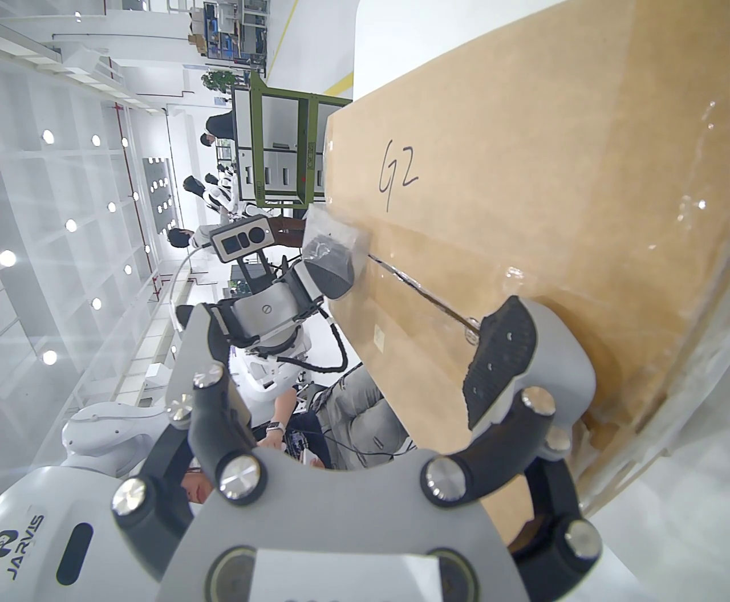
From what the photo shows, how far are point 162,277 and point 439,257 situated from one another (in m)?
7.323

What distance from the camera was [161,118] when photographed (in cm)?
530.6

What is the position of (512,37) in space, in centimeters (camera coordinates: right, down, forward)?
(5.7, -9.1, 8.7)

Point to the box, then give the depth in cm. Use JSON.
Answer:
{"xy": [513, 171], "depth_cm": 9.7}

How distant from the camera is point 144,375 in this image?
4.761 m

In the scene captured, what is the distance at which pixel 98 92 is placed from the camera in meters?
4.712

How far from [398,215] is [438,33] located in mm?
333

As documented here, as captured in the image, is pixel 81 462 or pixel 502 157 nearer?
pixel 502 157

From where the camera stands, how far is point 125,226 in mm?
5426

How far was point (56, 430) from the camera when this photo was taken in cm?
347.8

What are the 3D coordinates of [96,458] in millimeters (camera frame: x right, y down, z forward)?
(-427, 277, 429)

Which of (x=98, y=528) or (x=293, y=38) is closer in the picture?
(x=98, y=528)

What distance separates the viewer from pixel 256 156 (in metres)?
1.627

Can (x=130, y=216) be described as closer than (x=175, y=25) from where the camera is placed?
No

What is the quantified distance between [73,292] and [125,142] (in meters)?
3.274

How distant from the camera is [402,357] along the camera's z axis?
197 millimetres

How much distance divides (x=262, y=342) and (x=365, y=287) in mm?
120

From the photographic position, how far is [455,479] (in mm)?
55
